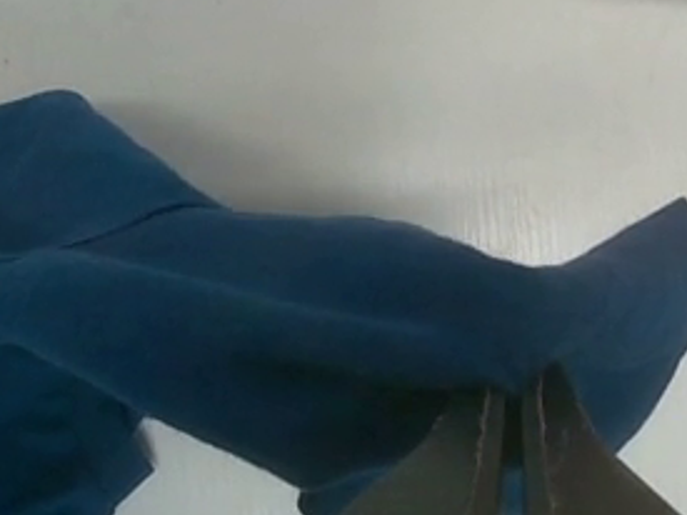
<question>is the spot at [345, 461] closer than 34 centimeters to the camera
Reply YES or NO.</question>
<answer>YES</answer>
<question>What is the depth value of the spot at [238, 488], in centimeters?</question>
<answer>44 centimeters</answer>
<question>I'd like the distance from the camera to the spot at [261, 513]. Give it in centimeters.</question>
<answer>44 centimeters</answer>
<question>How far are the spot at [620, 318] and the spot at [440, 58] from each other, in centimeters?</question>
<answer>30 centimeters</answer>
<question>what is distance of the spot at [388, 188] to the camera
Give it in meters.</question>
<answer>0.45 meters</answer>
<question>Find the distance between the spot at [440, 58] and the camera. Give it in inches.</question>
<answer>18 inches</answer>
